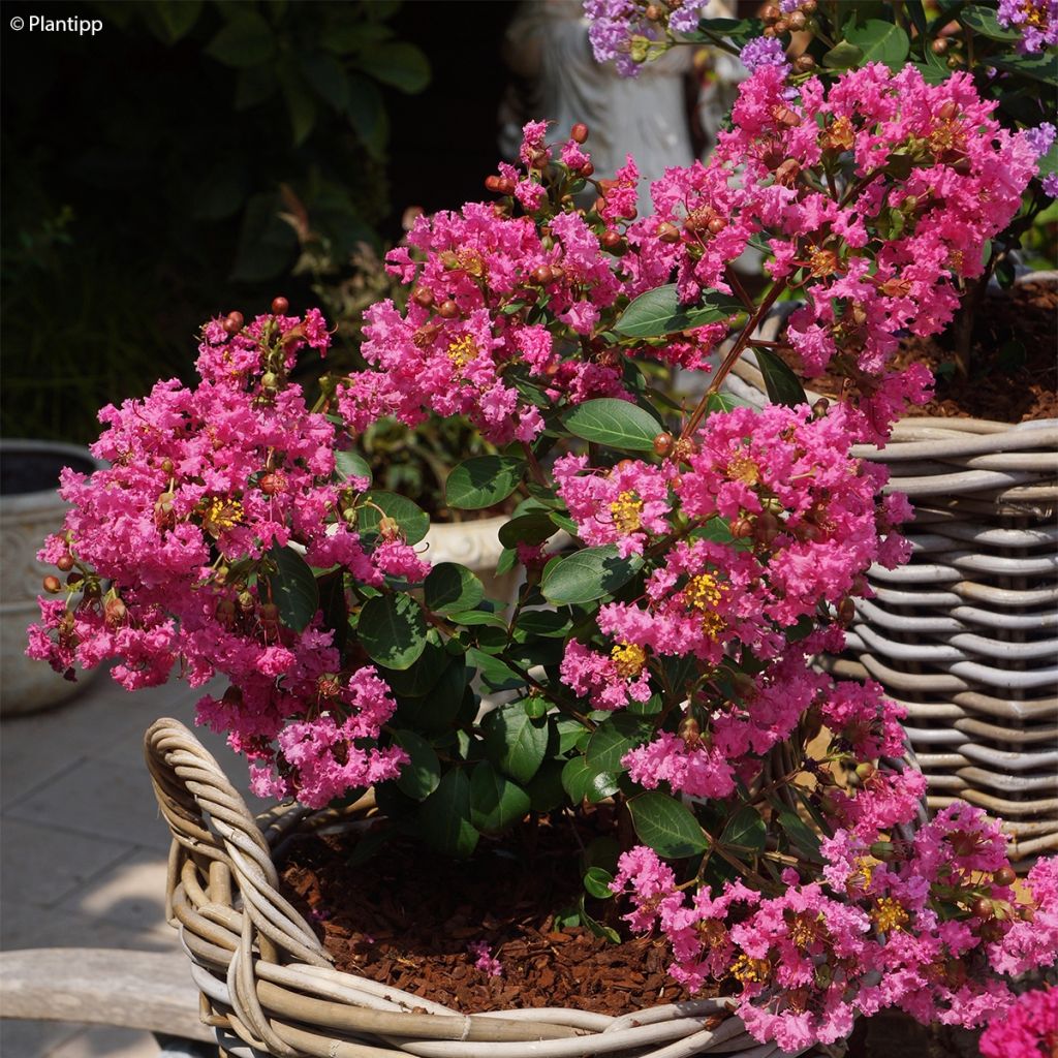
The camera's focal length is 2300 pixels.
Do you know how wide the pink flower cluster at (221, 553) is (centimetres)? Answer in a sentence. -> The true width of the pink flower cluster at (221, 553) is 18.6 cm.
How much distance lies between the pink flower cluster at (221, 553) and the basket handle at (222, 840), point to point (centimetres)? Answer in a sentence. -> Measured point to point, the pink flower cluster at (221, 553) and the basket handle at (222, 840) are 16.7 cm apart.
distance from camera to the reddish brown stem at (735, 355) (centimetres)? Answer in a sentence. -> The reddish brown stem at (735, 355) lies at roughly 116.1 cm from the camera.
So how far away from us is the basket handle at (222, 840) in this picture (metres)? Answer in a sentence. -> Relative to the camera, the basket handle at (222, 840) sits at a depth of 1.190 m.
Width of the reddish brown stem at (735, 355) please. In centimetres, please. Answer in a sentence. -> The span of the reddish brown stem at (735, 355) from edge to edge is 0.5 cm.
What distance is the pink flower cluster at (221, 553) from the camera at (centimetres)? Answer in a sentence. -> In camera coordinates, the pink flower cluster at (221, 553) has a depth of 111.7 cm.
